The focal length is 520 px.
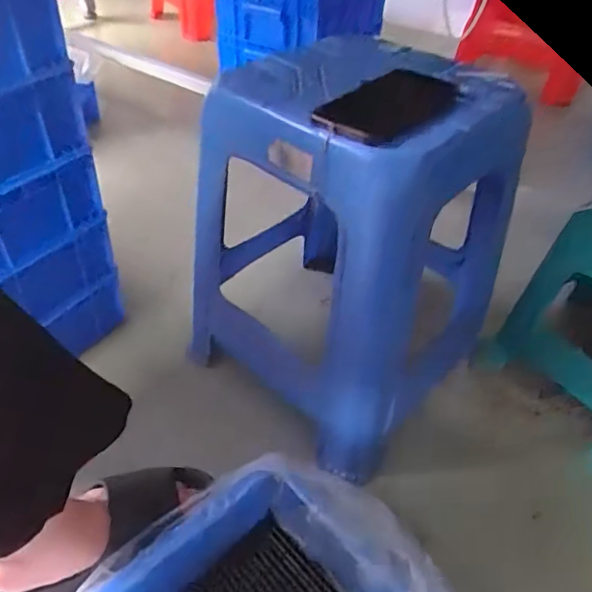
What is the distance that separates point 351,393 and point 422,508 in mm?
169

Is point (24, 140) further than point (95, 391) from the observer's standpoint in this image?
Yes

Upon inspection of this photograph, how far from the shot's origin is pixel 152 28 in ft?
6.167

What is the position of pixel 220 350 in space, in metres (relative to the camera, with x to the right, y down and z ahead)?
(-0.111, 0.080, 0.766)

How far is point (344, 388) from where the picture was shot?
27.33 inches

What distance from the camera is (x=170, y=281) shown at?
132.8 centimetres

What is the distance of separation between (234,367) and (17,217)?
34.5 cm

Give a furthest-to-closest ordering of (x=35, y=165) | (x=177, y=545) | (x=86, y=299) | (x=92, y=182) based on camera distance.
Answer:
(x=86, y=299), (x=92, y=182), (x=35, y=165), (x=177, y=545)

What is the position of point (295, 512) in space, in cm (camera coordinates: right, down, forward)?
(0.0, 23.0, 55.2)

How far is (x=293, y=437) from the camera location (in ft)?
2.387

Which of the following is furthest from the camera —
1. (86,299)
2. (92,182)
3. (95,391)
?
(86,299)

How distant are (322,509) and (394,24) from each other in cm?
156.0

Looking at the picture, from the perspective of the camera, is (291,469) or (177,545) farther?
(291,469)

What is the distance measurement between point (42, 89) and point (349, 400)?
1.724 feet

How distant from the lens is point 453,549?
64.2cm

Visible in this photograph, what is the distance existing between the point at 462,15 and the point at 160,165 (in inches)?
42.20

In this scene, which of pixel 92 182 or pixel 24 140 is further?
pixel 92 182

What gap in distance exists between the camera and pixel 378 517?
0.536m

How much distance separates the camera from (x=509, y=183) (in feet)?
2.151

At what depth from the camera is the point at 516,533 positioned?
64.4 cm

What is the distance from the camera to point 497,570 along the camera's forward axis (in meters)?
0.623

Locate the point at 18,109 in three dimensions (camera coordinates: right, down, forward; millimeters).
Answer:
(-307, -206, 576)

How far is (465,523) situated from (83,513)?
452mm
